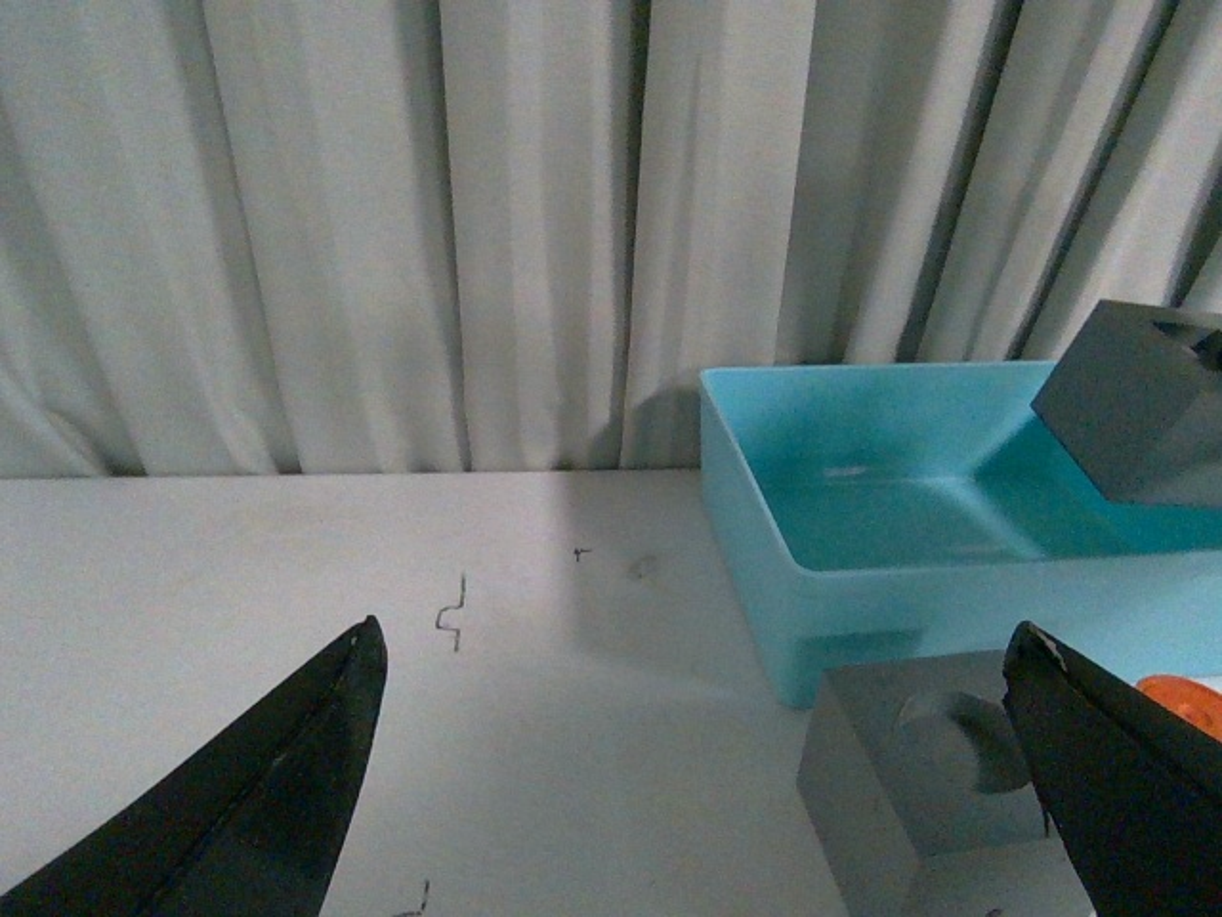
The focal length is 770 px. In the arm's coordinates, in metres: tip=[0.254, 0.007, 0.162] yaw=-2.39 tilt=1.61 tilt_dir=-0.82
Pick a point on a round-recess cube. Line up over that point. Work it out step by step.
Round-recess cube: pixel (936, 784)
Going straight down, the gripper lands: below the picture
Gap right in the picture: about 0.120 m
Gap up in the picture: about 0.115 m
Picture right, in the arm's axes = (cos(yaw), sin(yaw)) = (cos(-2.39), sin(-2.39)) = (-0.731, -0.683)
Picture up, in the arm's axes = (-sin(yaw), cos(yaw)) = (0.683, -0.731)
Move = gap right * picture right + gap up * picture up = 0.120 * (-0.731, -0.683) + 0.115 * (0.683, -0.731) = (-0.009, -0.166) m
Target = tip + move = (0.254, 0.007) + (-0.009, -0.166) = (0.245, -0.159) m
Distance to move = sqrt((-0.009)^2 + (-0.166)^2) = 0.166 m
Already lined up (within 0.02 m)? 0.166 >= 0.02, so no
